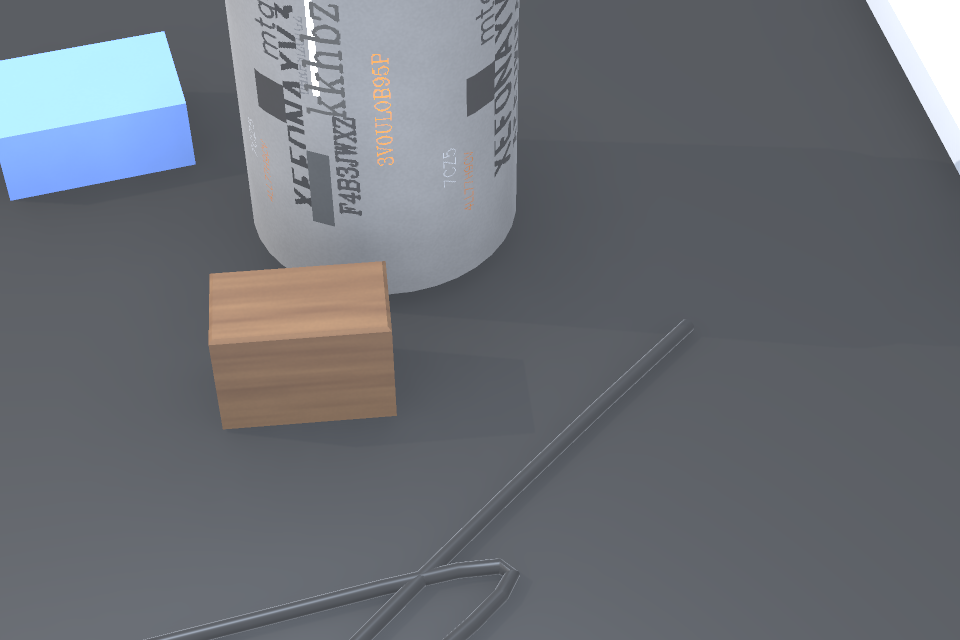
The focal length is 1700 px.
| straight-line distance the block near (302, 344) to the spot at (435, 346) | 5 cm. |
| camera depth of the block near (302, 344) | 39 cm. |
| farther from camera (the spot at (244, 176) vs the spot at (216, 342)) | The spot at (244, 176). |
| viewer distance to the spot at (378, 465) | 40 cm. |
